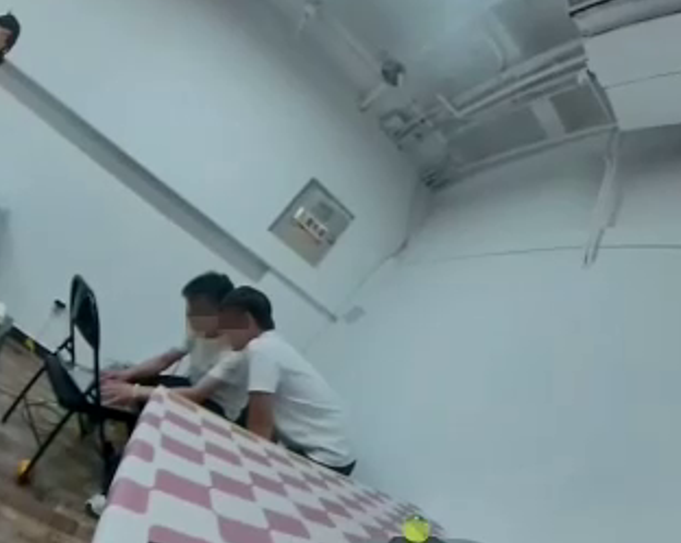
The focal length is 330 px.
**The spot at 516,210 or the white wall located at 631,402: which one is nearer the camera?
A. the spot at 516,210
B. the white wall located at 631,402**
B. the white wall located at 631,402

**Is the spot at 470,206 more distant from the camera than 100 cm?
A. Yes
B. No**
A. Yes

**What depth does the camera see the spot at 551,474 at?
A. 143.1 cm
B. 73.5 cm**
B. 73.5 cm

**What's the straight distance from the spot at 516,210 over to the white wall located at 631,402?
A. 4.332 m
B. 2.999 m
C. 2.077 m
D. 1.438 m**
D. 1.438 m

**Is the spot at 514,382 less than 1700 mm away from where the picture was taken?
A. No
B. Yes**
B. Yes

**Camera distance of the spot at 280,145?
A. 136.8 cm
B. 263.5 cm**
B. 263.5 cm

